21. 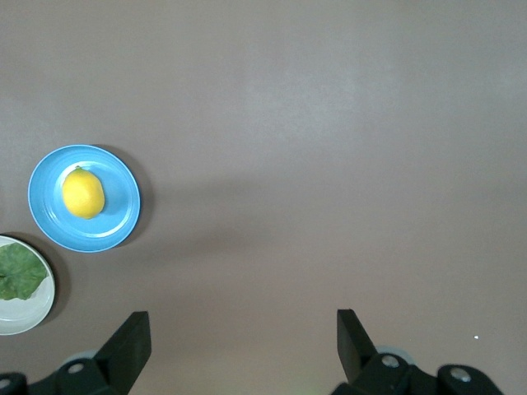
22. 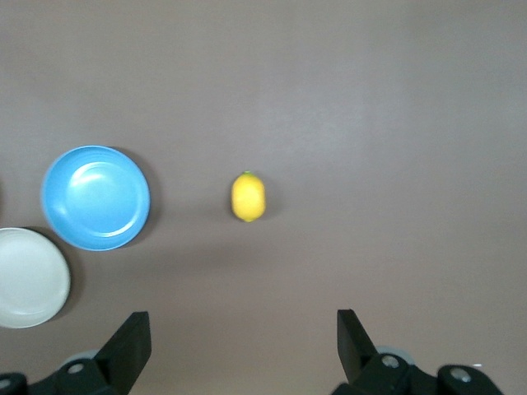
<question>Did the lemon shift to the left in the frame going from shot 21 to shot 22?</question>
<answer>no</answer>
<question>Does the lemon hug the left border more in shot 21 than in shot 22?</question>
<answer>yes</answer>
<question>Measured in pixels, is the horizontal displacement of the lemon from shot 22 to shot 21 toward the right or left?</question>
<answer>left</answer>
